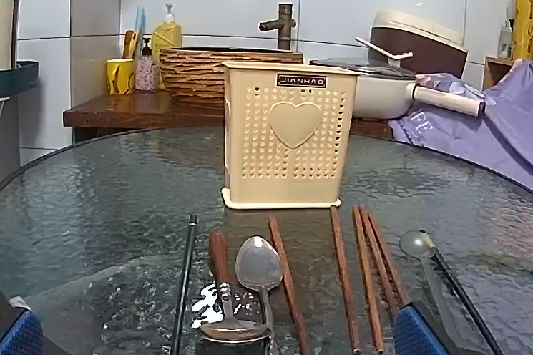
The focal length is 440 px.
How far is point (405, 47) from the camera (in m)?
1.115
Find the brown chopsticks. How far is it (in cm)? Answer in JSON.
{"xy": [367, 280], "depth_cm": 33.6}
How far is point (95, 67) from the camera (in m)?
1.222
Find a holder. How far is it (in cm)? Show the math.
Location: (290, 134)
Edges: (288, 207), (291, 64)
Span in pixels = √((291 − 288)² + (207 − 64)²) = 143 px
Actual span ≈ 15.9 cm
Distance = focal length × actual span ÷ span in pixels = 440 × 15.9 ÷ 143 = 48.9 cm
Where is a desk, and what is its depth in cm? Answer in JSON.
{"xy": [91, 215], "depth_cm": 45.7}
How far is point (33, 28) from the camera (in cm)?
102.5
